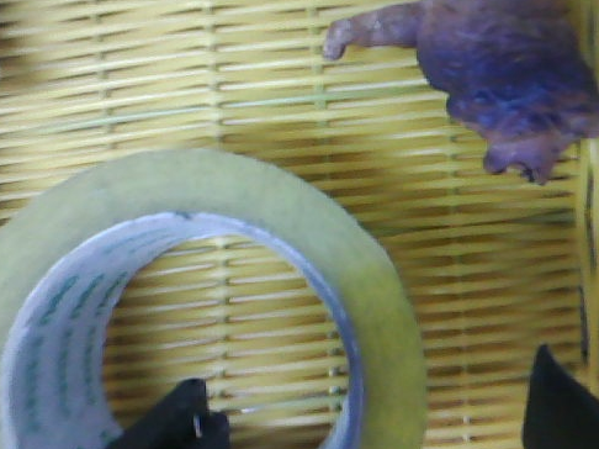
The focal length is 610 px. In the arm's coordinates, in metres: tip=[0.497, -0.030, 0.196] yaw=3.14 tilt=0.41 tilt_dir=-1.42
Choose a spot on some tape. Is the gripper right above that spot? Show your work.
Tape: at (49, 276)
Going straight down, the gripper lands at: (381, 397)
Offset right in the image ≈ -0.074 m
Offset up in the image ≈ 0.030 m
Image right, in the arm's axes = (cos(yaw), sin(yaw)) = (cos(3.14), sin(3.14)) = (-1.000, 0.002)
Image up, in the arm's axes = (-sin(yaw), cos(yaw)) = (-0.002, -1.000)
Move = offset right × image right + offset up × image up = -0.074 × (-1.000, 0.002) + 0.030 × (-0.002, -1.000) = (0.074, -0.030) m
Target = tip + move = (0.497, -0.030) + (0.074, -0.030) = (0.571, -0.060) m
Length of the move = √(0.074² + (-0.030)²) = 0.080 m
Lined up (within 0.02 m)? 0.080 ≥ 0.02, so no
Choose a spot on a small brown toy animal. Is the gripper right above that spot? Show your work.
Small brown toy animal: at (493, 38)
Going straight down, the gripper lands at: (381, 397)
Offset right in the image ≈ 0.030 m
Offset up in the image ≈ 0.086 m
Image right, in the arm's axes = (cos(yaw), sin(yaw)) = (cos(3.14), sin(3.14)) = (-1.000, 0.002)
Image up, in the arm's axes = (-sin(yaw), cos(yaw)) = (-0.002, -1.000)
Move = offset right × image right + offset up × image up = 0.030 × (-1.000, 0.002) + 0.086 × (-0.002, -1.000) = (-0.030, -0.086) m
Target = tip + move = (0.497, -0.030) + (-0.030, -0.086) = (0.467, -0.116) m
Length of the move = √((-0.030)² + (-0.086)²) = 0.091 m
Lined up (within 0.02 m)? 0.091 ≥ 0.02, so no
